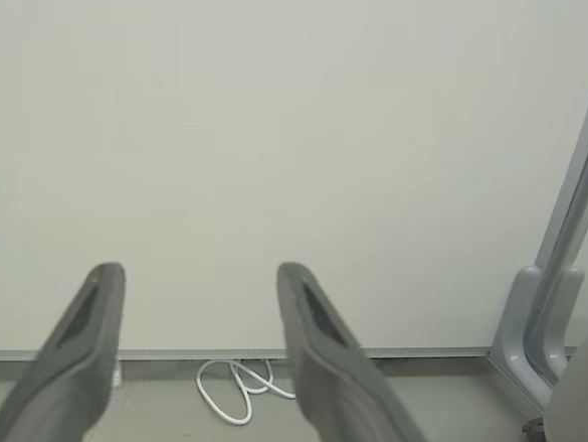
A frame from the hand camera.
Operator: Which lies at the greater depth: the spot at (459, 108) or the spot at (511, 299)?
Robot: The spot at (511, 299).
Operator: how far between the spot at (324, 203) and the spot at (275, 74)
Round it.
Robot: 20 cm.
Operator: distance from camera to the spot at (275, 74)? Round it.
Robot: 66 cm.
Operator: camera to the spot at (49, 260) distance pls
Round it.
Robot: 69 cm.
